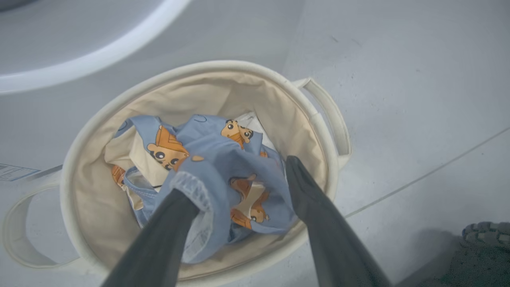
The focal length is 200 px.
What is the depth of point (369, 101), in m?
0.488
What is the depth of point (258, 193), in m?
0.232
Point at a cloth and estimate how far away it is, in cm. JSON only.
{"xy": [241, 182], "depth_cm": 22.9}
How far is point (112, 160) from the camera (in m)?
0.264
